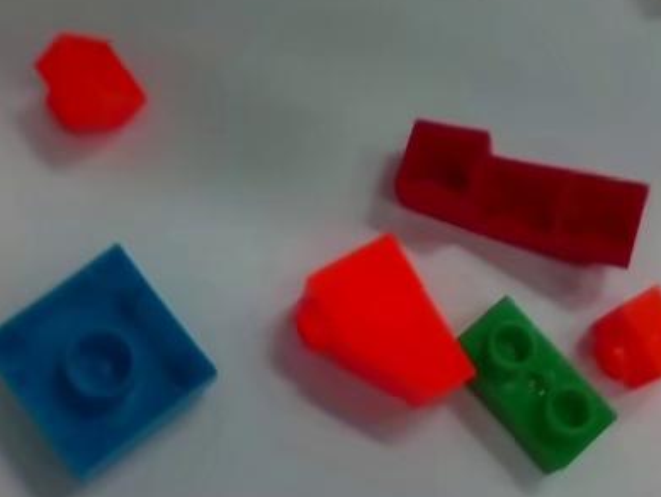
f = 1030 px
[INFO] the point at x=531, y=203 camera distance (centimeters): 22
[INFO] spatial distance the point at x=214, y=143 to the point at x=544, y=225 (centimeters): 7
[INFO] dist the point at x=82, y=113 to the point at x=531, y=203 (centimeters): 9
